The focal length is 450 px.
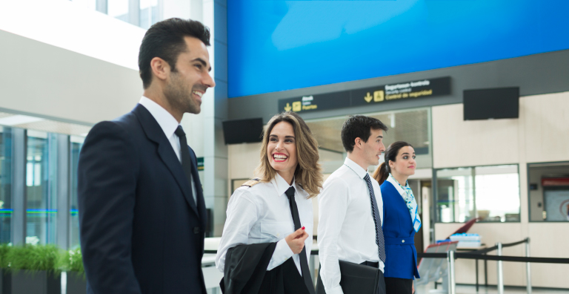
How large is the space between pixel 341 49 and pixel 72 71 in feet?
18.8

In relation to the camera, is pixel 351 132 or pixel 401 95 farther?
pixel 401 95

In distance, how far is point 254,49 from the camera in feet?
38.3

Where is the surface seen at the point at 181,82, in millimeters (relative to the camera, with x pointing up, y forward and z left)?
(195, 1385, 312)

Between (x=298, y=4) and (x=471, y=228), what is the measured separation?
6484 mm

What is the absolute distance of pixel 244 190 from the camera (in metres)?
2.12

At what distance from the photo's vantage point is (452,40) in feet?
30.0

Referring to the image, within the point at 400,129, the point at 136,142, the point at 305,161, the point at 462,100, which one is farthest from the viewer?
the point at 400,129

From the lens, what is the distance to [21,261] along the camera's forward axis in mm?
5121

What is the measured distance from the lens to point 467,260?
8.55m

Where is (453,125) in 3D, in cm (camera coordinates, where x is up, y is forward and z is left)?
(41, 890, -331)

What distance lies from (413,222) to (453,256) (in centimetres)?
132

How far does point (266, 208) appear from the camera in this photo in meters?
2.12

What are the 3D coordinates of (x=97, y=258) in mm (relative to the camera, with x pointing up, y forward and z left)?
(-269, 1099, 452)

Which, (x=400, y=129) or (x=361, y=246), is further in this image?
(x=400, y=129)

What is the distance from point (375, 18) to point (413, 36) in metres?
1.00

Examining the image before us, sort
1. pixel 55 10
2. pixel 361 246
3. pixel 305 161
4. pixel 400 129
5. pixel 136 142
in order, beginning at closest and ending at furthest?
pixel 136 142, pixel 305 161, pixel 361 246, pixel 55 10, pixel 400 129

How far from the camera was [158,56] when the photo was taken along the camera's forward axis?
1.38m

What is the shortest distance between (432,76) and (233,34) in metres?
5.49

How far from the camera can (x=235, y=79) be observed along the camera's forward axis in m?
11.9

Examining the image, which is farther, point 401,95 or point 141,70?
point 401,95

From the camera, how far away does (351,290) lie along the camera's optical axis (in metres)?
2.63

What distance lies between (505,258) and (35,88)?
6.70m
